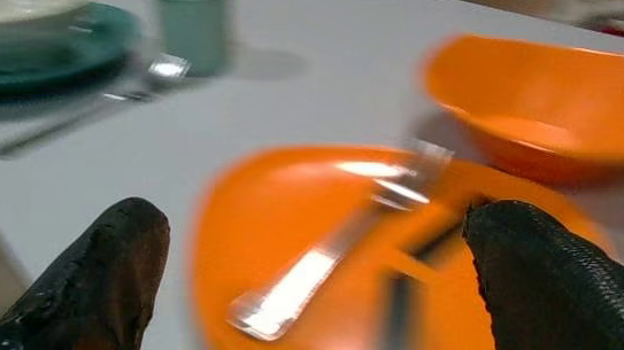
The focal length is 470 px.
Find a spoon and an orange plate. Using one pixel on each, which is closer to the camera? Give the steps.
Spoon: at (167, 70), depth ≈ 46.5 cm
Orange plate: at (274, 217), depth ≈ 28.5 cm
Depths: 28.5 < 46.5
Closer: orange plate
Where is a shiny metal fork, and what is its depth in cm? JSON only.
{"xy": [263, 312], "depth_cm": 23.2}
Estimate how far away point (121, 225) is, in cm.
8.0
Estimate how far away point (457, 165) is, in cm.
31.8
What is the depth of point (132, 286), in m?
0.079
